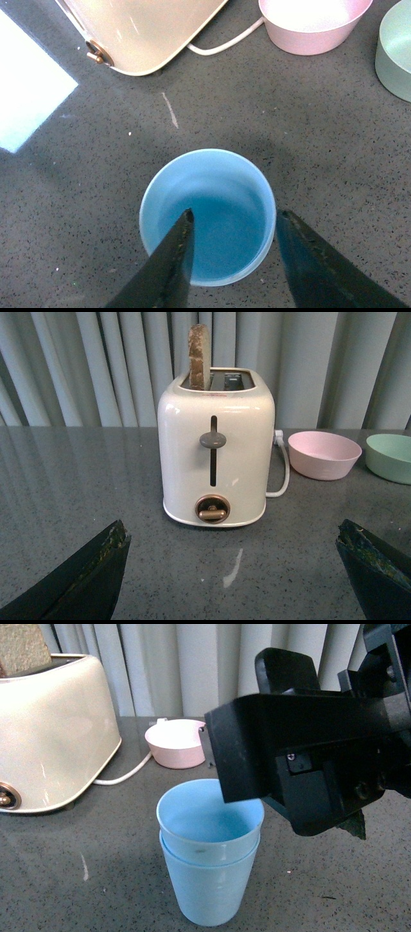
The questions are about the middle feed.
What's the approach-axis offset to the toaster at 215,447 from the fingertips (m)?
0.125 meters
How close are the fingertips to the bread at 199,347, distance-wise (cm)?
25.0 centimeters
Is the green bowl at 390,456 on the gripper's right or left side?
Right
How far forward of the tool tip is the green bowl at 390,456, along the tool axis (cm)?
27.1 centimeters
